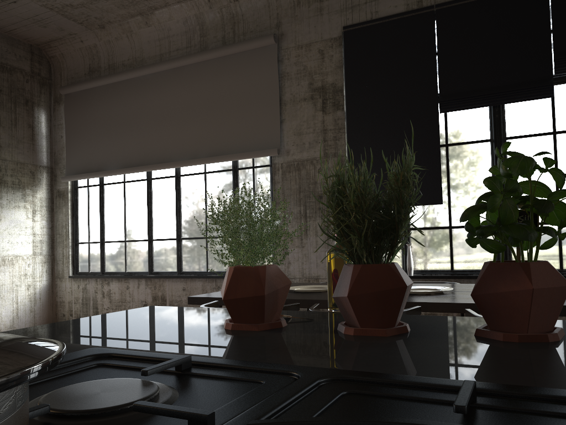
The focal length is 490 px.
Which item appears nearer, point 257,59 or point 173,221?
point 257,59

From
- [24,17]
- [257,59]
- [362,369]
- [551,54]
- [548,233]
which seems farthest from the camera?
[24,17]

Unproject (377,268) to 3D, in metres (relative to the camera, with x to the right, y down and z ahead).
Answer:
(0.16, 0.07, 0.83)

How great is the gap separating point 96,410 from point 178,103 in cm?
795

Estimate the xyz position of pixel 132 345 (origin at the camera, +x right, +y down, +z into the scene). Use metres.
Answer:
(-0.24, 0.19, 0.80)

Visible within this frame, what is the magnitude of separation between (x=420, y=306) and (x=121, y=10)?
698 centimetres

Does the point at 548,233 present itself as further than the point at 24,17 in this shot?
No

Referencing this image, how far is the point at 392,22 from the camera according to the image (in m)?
6.44

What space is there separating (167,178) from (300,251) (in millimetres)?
2750

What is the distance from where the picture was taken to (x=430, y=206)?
625 centimetres

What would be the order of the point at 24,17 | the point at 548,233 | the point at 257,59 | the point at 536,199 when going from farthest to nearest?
the point at 24,17, the point at 257,59, the point at 548,233, the point at 536,199

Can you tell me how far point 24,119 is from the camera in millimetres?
8782

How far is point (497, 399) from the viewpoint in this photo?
457 millimetres

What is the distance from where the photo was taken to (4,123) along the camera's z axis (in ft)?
27.7

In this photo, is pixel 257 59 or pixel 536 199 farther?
pixel 257 59

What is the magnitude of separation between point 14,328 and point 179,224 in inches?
136

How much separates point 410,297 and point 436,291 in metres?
0.35

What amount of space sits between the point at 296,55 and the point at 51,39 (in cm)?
479

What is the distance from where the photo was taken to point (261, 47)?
7253 millimetres

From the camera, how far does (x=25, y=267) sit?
8.67m

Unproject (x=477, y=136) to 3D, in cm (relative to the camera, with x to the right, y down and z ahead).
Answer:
(239, -113, 602)

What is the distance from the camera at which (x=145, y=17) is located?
8.03m

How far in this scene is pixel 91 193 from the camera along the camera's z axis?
8960 mm
